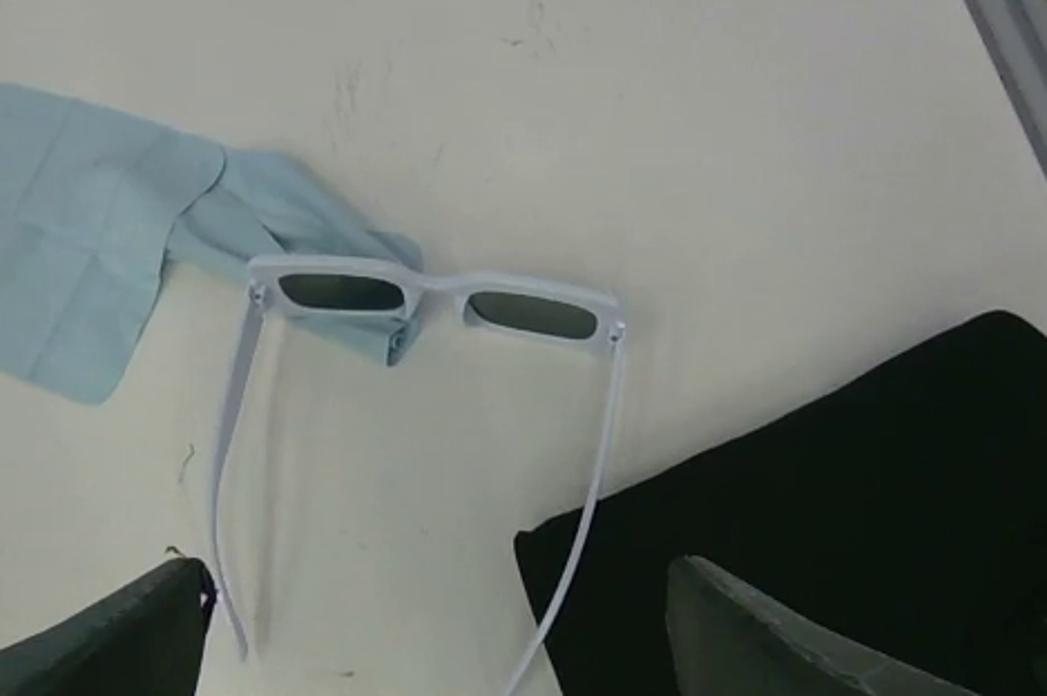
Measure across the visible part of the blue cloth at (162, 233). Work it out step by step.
Physical size ≈ 11.1 cm
Edge pixels: (128, 365), (189, 134)
Size in the image = sqrt((189 - 128)^2 + (365 - 134)^2) = 239 px
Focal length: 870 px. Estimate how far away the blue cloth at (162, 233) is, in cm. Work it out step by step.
Distance = focal length * physical size / size in the image = 870 * 11.1 / 239 = 40.4 cm
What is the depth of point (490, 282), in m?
0.318
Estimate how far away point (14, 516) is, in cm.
36.8
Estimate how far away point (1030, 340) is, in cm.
30.1
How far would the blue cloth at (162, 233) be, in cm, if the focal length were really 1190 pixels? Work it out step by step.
Distance = focal length * physical size / size in the image = 1190 * 11.1 / 239 = 55.3 cm
